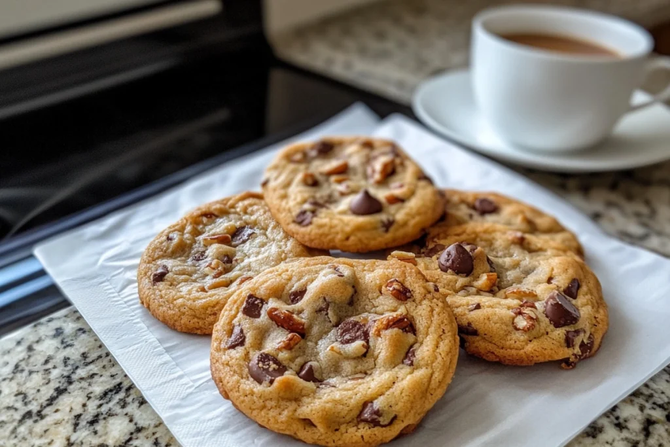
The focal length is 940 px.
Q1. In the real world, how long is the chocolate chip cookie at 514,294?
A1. around 78 mm

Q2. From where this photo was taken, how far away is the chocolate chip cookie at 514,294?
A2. around 320 mm

